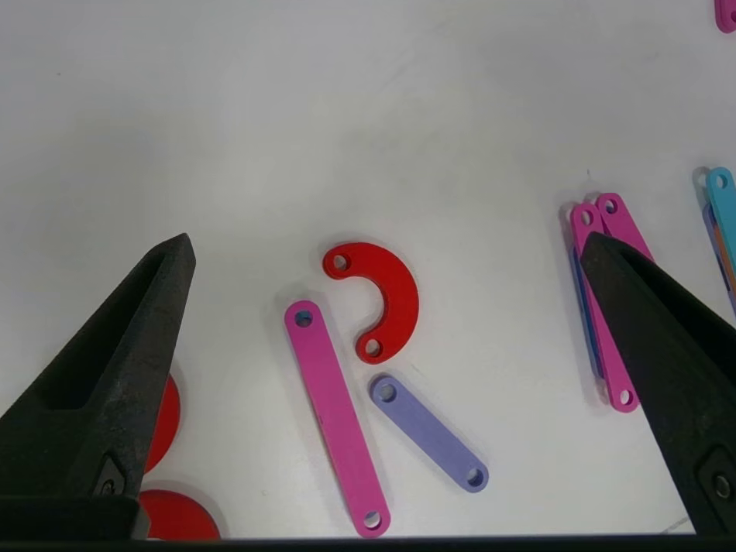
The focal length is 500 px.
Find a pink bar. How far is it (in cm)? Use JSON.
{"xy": [325, 384], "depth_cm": 26.4}
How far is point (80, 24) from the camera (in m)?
0.264
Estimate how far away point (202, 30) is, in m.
0.277
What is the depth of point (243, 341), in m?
0.265
